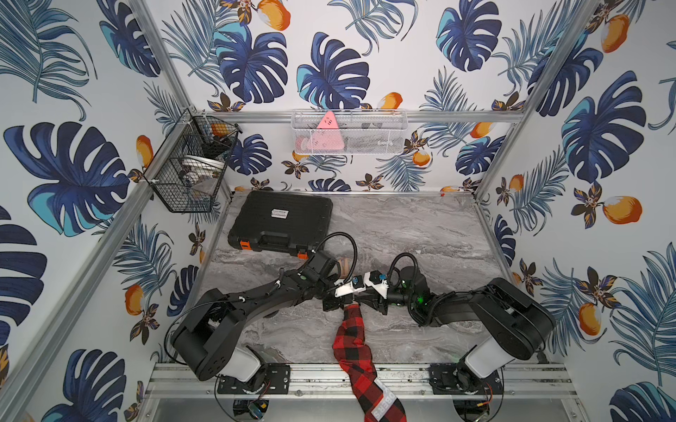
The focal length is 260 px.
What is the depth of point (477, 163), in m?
1.159
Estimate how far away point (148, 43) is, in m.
0.761
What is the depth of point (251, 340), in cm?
83.4
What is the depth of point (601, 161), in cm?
67.4
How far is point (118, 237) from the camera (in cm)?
60.7
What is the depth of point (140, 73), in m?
0.733
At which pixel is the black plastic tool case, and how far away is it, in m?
(290, 221), 1.067 m
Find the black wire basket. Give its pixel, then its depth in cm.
(187, 173), 84.4 cm
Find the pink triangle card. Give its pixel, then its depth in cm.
(327, 136), 92.8 cm
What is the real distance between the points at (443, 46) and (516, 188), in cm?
58.3
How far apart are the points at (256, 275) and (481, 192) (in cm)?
105.7
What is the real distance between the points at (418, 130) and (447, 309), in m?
0.692
